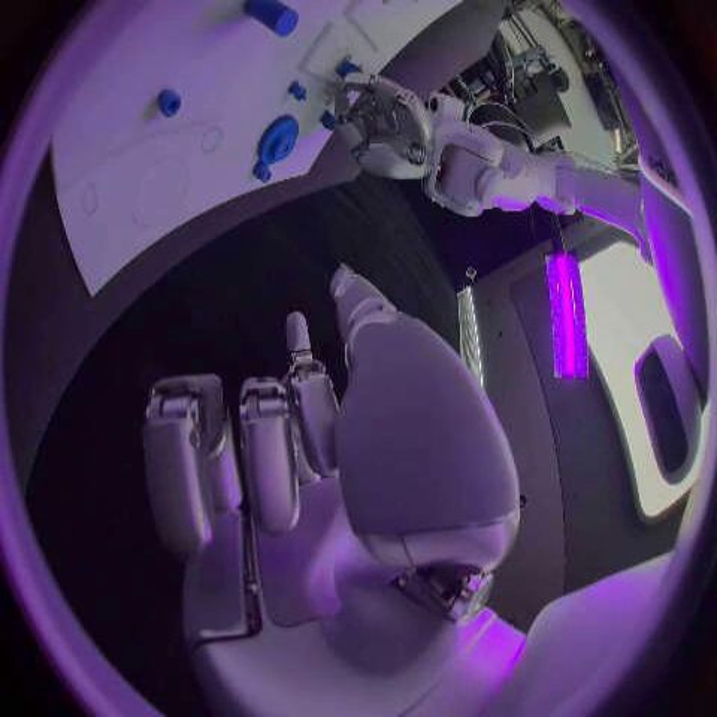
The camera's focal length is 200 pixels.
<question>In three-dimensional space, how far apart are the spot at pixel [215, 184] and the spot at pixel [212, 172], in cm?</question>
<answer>2.0 cm</answer>
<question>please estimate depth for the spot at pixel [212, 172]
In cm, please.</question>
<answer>15.0 cm</answer>
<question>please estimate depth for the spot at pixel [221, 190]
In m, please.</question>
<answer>0.185 m</answer>
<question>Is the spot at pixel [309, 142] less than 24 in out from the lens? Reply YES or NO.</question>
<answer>YES</answer>
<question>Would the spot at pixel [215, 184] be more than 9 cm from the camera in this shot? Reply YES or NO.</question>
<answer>YES</answer>
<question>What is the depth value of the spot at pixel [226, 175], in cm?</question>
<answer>17.2 cm</answer>
